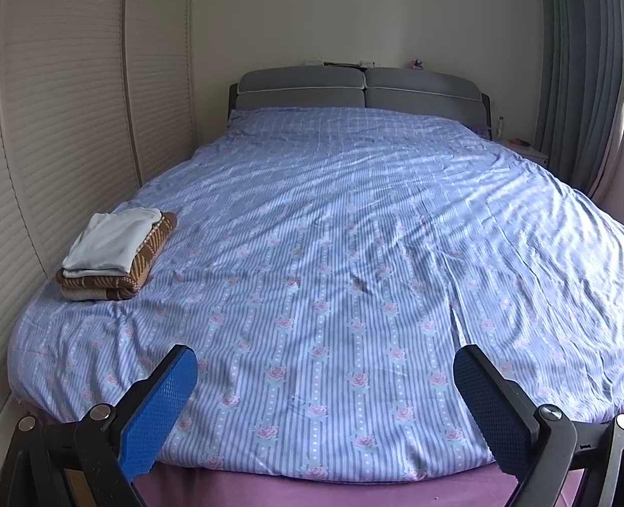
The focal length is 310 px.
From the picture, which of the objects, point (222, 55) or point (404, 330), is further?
point (222, 55)

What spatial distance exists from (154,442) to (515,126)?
9.668 feet

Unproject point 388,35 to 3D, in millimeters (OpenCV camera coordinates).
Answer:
(567, -1678, 1898)

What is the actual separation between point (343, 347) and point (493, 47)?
8.810ft

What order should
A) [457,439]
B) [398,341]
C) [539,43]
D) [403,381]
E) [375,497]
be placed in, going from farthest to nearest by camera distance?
1. [539,43]
2. [398,341]
3. [403,381]
4. [457,439]
5. [375,497]

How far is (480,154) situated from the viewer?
1.30 metres

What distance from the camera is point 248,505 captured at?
0.732 feet

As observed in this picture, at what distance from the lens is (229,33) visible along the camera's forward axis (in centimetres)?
195.3

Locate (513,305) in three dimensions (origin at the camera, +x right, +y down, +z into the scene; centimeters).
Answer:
(34.6, 8.8, 44.5)

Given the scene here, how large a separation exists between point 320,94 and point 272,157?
3.603 ft

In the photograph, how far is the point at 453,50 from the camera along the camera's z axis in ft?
6.16

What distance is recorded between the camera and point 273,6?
71.94 inches

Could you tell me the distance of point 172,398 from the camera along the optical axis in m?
0.09

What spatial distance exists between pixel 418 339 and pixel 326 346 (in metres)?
0.13

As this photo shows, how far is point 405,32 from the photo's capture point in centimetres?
186.6

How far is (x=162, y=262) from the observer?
57.0 centimetres

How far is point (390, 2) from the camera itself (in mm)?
1742

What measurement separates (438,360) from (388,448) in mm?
149

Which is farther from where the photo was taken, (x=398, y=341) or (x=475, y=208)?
(x=475, y=208)

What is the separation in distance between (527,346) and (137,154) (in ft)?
6.65

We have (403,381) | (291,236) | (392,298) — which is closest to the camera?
(403,381)

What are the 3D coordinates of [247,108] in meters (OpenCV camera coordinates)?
(-0.454, -1.005, 1.959)

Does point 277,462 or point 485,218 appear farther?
point 485,218
